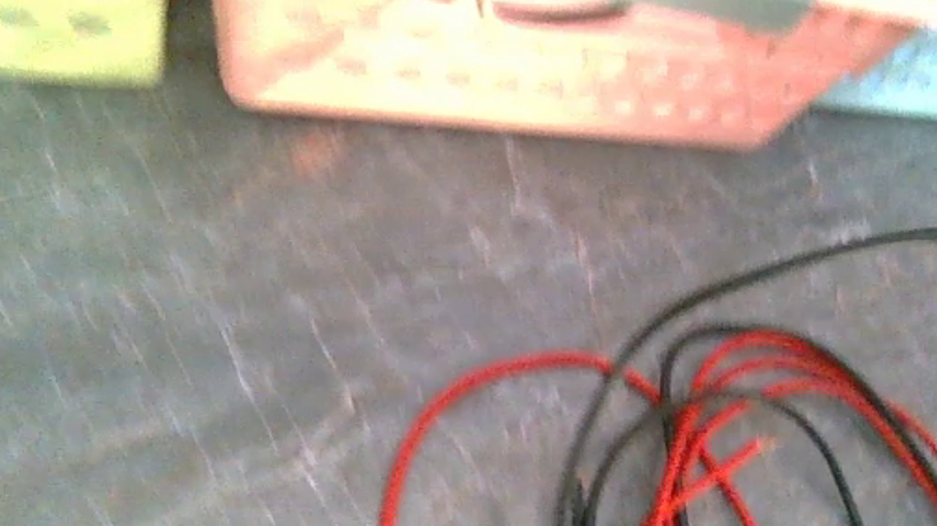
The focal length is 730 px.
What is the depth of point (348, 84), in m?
0.197
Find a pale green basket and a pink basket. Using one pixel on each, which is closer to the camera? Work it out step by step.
Pale green basket: at (62, 4), depth ~ 16.1 cm
Pink basket: at (698, 32), depth ~ 20.3 cm
Compare the depths: 16.1 < 20.3
Closer: pale green basket
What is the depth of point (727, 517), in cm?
21.9
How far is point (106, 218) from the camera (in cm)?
17.8
